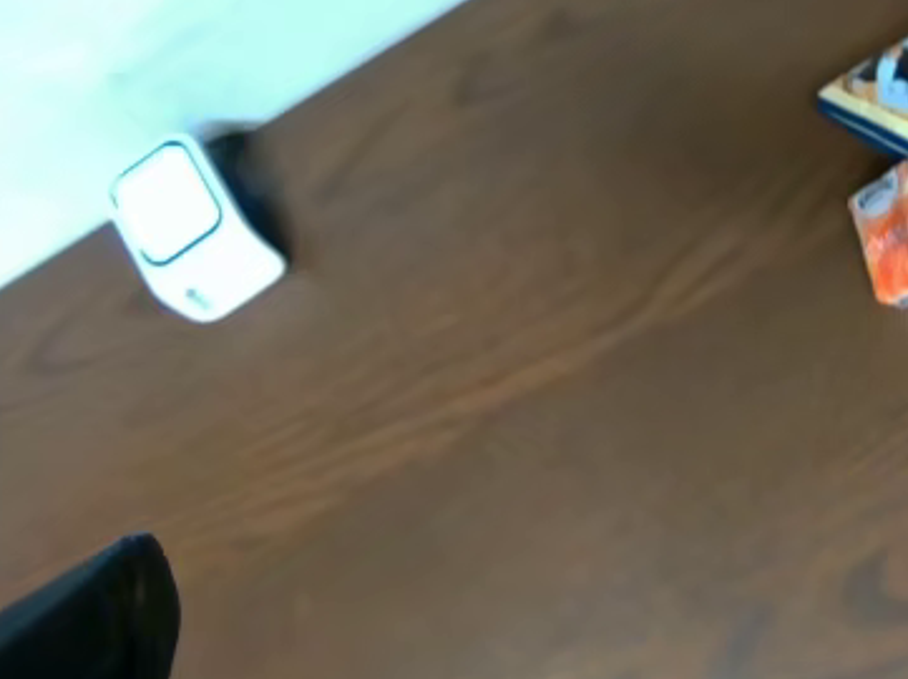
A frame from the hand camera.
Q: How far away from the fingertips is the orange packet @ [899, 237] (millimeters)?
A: 445
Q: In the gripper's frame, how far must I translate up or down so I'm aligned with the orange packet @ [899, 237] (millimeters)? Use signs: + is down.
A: 108
